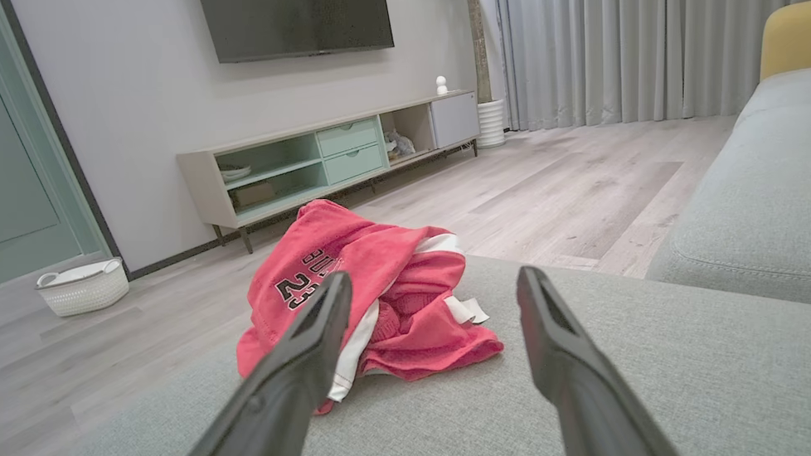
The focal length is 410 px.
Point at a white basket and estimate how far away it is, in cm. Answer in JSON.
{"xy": [84, 284], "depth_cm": 161.8}
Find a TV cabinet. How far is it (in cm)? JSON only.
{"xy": [328, 160], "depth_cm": 221.7}
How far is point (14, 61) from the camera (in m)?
1.584
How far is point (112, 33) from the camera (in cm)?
174.4
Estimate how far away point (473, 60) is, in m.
3.533
